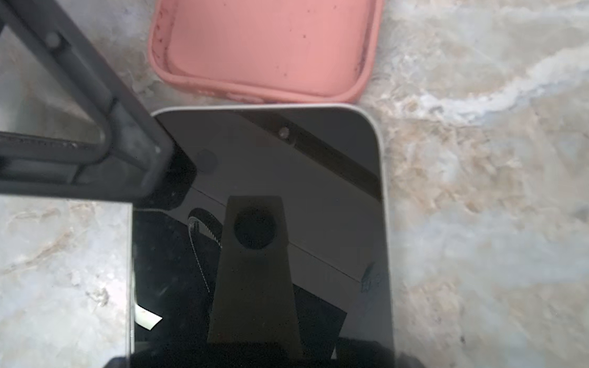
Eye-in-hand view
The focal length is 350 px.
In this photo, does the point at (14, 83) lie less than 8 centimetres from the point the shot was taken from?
no

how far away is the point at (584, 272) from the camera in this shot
approx. 10.2 centimetres

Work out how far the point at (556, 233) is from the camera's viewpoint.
approx. 10.3 centimetres

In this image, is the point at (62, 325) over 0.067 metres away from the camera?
yes

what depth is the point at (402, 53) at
approx. 11.4 centimetres

